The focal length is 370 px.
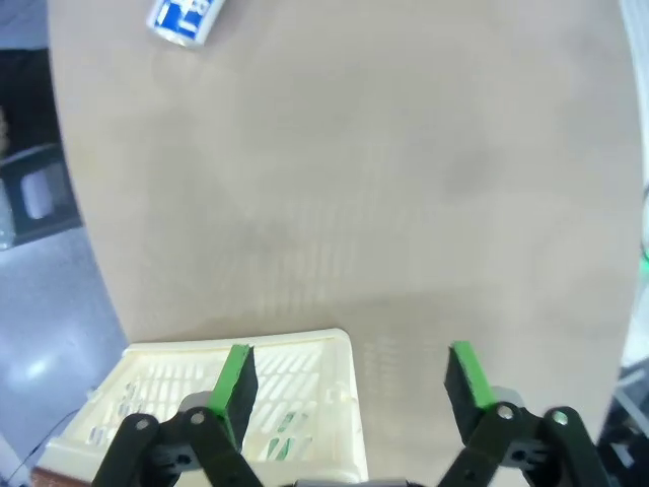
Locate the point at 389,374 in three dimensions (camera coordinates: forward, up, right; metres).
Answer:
(0.365, -0.130, 0.069)

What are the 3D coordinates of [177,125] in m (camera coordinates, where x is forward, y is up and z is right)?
(0.294, 0.109, -0.128)

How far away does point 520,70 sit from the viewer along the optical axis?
264 mm

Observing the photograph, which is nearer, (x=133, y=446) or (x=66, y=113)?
(x=133, y=446)

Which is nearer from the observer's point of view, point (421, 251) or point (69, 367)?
point (421, 251)

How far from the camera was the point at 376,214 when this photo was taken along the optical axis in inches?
12.31

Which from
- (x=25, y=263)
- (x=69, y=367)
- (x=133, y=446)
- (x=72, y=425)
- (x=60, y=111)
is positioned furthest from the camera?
(x=69, y=367)

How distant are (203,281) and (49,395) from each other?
6.804ft

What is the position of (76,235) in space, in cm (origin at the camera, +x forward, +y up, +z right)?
(127.6, 5.8, -101.5)

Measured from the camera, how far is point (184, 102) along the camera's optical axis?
287 millimetres

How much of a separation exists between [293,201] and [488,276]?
0.195m

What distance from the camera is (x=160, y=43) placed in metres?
0.269

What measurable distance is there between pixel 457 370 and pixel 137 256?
0.320m

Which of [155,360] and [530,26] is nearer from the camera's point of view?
[530,26]

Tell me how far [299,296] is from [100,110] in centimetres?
26.5

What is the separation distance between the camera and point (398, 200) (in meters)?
0.308

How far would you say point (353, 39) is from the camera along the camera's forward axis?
10.47 inches

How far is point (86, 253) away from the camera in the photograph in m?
1.296

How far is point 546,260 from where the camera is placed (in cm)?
31.9

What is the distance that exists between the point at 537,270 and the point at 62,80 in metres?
0.518

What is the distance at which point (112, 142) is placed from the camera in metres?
0.299

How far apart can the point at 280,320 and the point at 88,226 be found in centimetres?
22.2

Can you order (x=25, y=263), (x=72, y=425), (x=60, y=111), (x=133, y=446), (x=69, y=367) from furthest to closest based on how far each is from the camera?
1. (x=69, y=367)
2. (x=25, y=263)
3. (x=60, y=111)
4. (x=72, y=425)
5. (x=133, y=446)
